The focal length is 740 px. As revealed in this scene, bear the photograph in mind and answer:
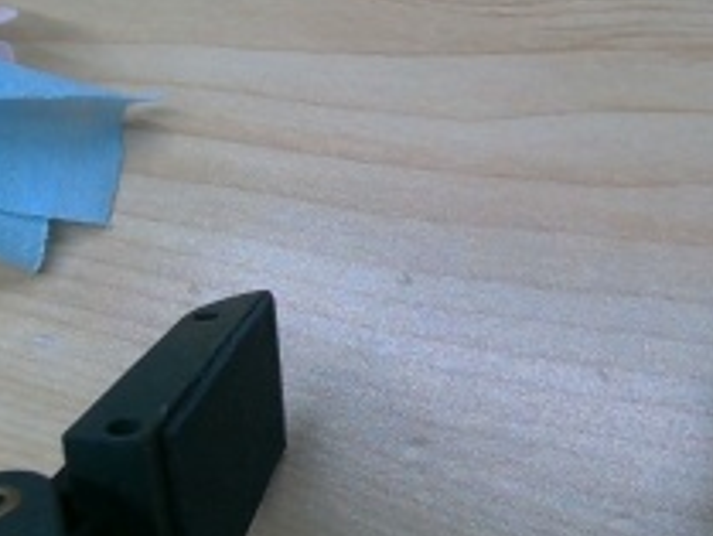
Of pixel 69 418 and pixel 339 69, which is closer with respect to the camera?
pixel 69 418

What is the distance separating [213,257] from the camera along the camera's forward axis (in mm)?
122

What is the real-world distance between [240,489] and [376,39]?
96 mm

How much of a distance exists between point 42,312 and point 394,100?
0.067 meters

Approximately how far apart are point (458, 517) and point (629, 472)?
0.078 ft

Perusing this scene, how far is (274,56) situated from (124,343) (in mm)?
61

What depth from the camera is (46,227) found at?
0.408ft

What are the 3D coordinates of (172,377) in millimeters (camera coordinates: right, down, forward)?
(-16, 10, 69)

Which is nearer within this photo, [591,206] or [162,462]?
[162,462]

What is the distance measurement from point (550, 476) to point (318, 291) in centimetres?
4.5

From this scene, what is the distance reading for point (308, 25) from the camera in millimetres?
149

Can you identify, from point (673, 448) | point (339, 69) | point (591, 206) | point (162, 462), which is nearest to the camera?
point (162, 462)

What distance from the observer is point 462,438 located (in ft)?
0.328

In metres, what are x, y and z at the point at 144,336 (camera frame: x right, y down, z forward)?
(-0.031, 0.010, 0.116)

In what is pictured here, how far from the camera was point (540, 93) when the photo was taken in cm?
13.2

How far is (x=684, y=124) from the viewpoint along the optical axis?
0.408 feet

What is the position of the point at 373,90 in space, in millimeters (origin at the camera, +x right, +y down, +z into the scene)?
(4, -32, 137)

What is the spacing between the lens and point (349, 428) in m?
0.103

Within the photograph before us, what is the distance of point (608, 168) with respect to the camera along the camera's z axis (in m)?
0.121

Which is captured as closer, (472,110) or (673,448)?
(673,448)

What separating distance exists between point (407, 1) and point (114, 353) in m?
0.086

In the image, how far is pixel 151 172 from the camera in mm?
133

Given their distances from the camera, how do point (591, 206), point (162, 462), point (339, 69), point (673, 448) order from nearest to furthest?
point (162, 462), point (673, 448), point (591, 206), point (339, 69)
